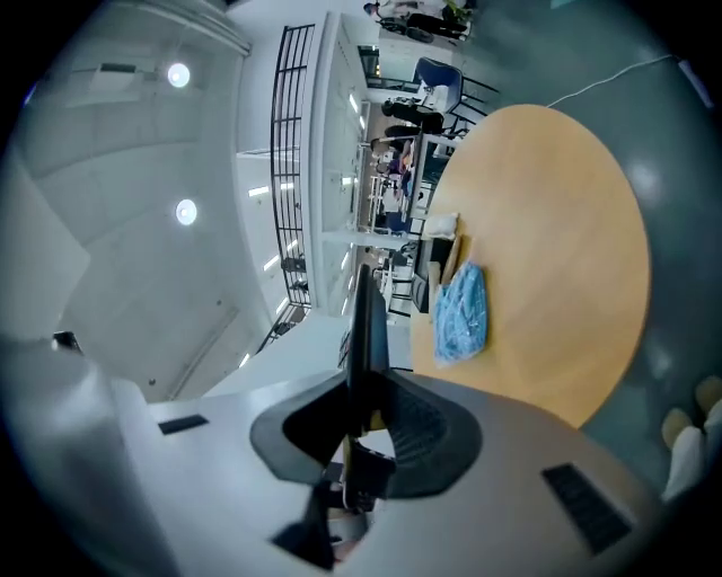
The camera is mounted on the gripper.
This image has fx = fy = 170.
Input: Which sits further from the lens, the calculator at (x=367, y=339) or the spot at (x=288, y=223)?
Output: spot at (x=288, y=223)
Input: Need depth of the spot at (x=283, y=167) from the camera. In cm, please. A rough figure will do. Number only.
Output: 328
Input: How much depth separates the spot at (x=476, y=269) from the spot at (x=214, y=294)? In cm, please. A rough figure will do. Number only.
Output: 324
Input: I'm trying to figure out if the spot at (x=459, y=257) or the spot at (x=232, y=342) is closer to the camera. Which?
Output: spot at (x=459, y=257)
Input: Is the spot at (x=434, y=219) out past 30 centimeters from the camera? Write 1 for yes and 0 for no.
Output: 1
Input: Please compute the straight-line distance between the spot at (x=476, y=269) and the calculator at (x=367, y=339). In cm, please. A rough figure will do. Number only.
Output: 34
